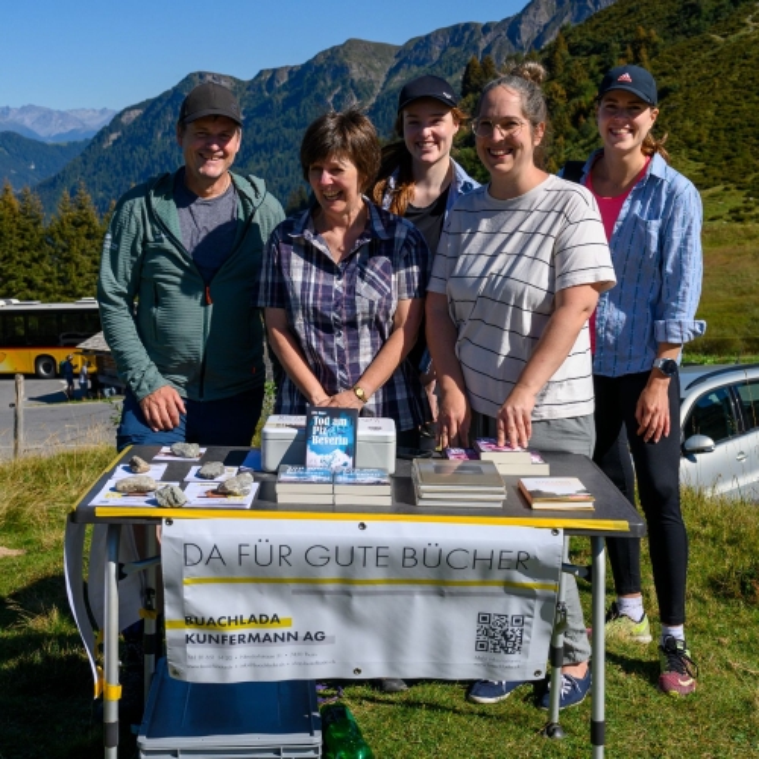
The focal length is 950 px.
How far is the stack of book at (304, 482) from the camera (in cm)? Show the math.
Edges: (275, 485), (333, 485)
True span ≈ 17.0 cm
Span in the image = 333 - 275 = 58 px
Depth = focal length * true span / span in the image = 950 * 17.0 / 58 = 278.4 cm
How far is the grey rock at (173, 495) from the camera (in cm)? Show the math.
Edges: (154, 495), (186, 495)
True span ≈ 8.9 cm
Span in the image = 186 - 154 = 32 px
Depth = focal length * true span / span in the image = 950 * 8.9 / 32 = 264.2 cm
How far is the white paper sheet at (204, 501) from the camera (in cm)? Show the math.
Edges: (184, 493), (257, 493)
True span ≈ 21.4 cm
Span in the image = 257 - 184 = 73 px
Depth = focal length * true span / span in the image = 950 * 21.4 / 73 = 278.5 cm
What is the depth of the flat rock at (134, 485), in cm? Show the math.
Edges: (115, 485), (157, 483)
True span ≈ 12.6 cm
Span in the image = sqrt((157 - 115)^2 + (485 - 483)^2) = 42 px
Depth = focal length * true span / span in the image = 950 * 12.6 / 42 = 285.0 cm
